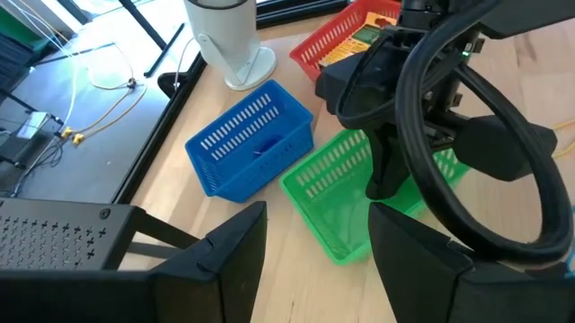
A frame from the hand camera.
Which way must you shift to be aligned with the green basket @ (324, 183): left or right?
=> Right
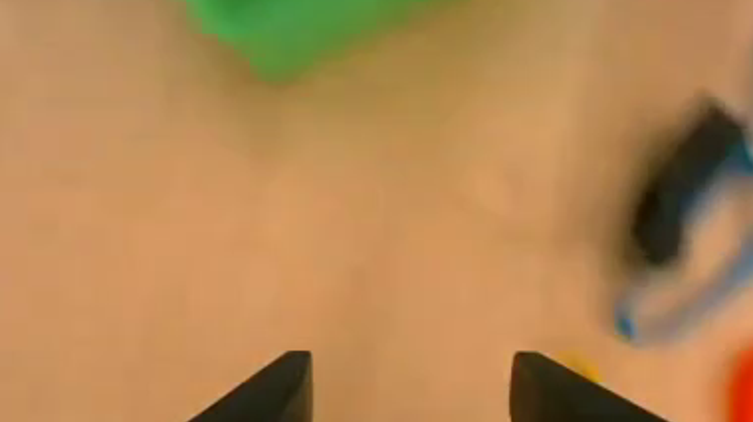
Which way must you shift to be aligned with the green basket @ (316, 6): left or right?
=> Left
